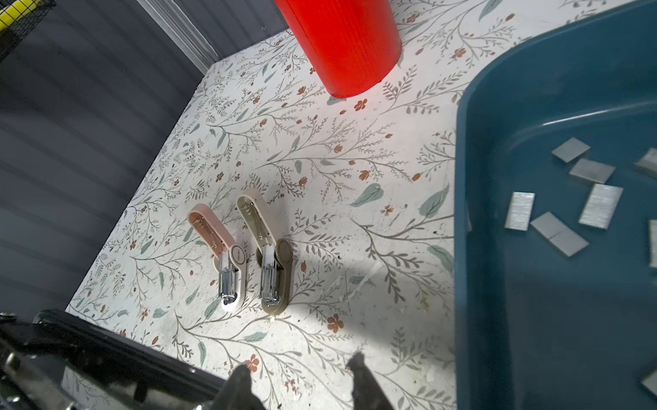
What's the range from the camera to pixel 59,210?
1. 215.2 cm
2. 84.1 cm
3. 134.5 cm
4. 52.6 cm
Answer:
4. 52.6 cm
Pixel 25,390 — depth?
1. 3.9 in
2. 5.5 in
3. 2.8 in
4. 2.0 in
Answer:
1. 3.9 in
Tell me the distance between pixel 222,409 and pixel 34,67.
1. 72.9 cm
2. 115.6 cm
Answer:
1. 72.9 cm
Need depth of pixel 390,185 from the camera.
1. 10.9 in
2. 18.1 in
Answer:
1. 10.9 in
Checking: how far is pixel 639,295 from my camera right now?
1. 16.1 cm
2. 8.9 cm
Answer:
1. 16.1 cm
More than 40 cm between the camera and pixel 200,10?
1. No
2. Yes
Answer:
2. Yes
